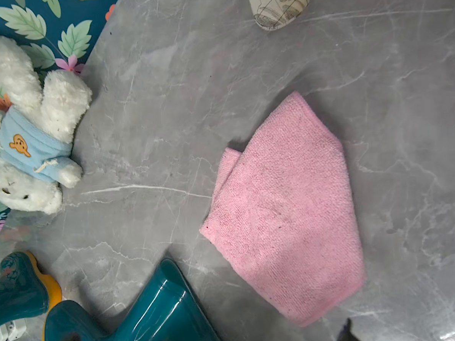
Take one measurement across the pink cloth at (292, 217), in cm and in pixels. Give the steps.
Real size ≈ 14.4 cm
Opposite edges: (233, 268), (347, 172)
Size in the image = √((347 − 233)² + (268 − 172)²) = 149 px
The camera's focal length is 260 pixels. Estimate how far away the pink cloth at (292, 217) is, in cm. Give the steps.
Depth = focal length × real size ÷ size in the image = 260 × 14.4 ÷ 149 = 25.1 cm
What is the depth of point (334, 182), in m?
0.23
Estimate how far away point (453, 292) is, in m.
0.20
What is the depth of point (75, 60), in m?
0.47
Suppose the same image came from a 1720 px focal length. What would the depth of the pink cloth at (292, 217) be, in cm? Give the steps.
Depth = focal length × real size ÷ size in the image = 1720 × 14.4 ÷ 149 = 166.2 cm
